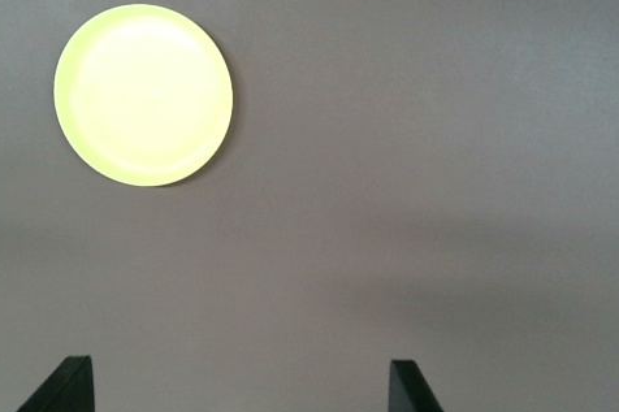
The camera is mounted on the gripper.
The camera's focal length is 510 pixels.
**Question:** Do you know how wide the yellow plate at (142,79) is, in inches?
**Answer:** I'd put it at 7.3 in.

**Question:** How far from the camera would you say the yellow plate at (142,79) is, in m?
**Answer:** I'd estimate 0.528 m.

